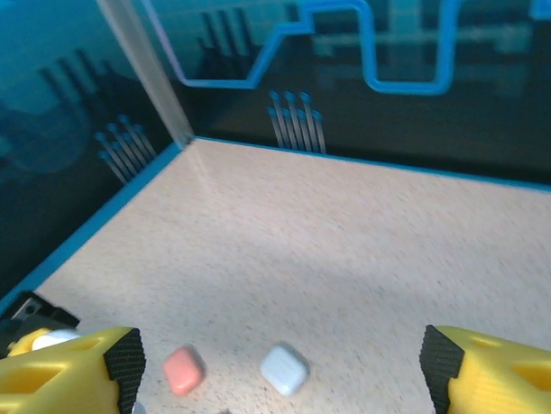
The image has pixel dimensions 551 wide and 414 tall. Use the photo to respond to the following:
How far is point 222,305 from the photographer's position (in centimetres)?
54.7

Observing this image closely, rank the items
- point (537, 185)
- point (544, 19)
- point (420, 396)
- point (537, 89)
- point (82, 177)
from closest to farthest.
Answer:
point (420, 396)
point (544, 19)
point (537, 89)
point (537, 185)
point (82, 177)

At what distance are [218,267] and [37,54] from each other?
544mm

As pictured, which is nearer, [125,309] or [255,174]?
[125,309]

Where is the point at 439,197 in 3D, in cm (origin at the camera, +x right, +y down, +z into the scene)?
(27.5, -1.7, 58.8)

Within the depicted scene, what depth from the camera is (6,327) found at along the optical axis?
21.3 cm

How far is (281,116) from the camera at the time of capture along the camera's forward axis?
0.77 meters

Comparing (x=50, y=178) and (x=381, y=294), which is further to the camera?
(x=50, y=178)

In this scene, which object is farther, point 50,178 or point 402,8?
point 50,178

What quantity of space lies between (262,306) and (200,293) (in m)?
0.11

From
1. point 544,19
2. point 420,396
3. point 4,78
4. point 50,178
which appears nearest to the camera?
point 420,396

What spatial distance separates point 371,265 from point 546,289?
0.712 feet

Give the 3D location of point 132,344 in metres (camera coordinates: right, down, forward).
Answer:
(-0.036, 0.034, 0.087)

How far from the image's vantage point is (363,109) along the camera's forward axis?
64.6 centimetres

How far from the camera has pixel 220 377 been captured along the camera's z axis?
0.47 m

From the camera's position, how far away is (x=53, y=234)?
77.4cm

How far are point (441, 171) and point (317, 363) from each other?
1.330 ft

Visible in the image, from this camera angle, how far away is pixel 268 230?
0.64 m

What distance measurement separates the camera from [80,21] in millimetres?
731

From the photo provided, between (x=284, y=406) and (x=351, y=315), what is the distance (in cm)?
14.4

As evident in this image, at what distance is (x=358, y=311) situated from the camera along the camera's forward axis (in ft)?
1.58

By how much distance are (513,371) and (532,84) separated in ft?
1.80

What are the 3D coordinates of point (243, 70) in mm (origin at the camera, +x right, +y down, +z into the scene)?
(-67, -282, 734)
